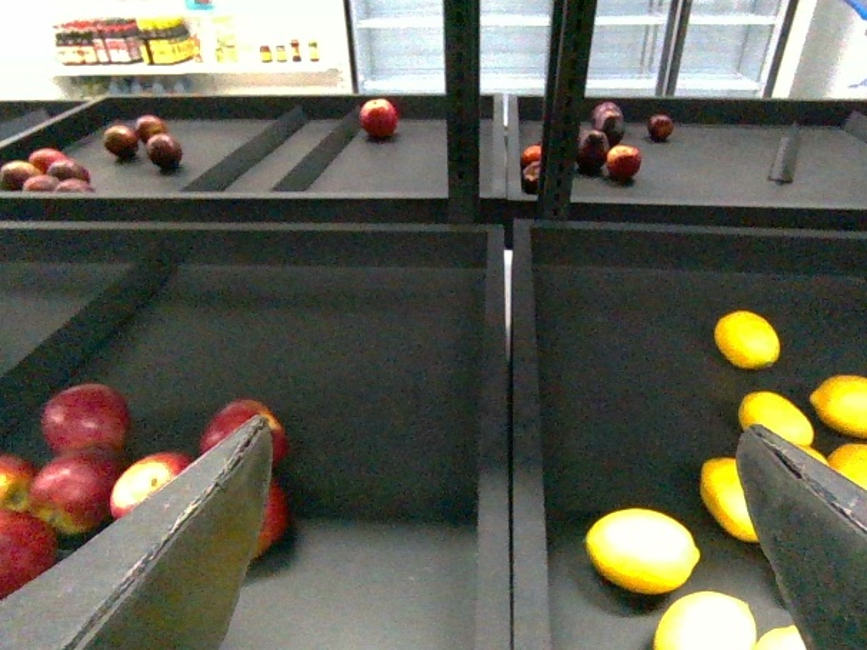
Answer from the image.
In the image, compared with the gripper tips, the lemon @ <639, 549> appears lower.
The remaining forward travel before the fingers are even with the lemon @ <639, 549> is 221 mm.
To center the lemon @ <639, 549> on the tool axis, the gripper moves 136 mm to the right and 318 mm down.
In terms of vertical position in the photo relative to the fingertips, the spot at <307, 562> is further down.
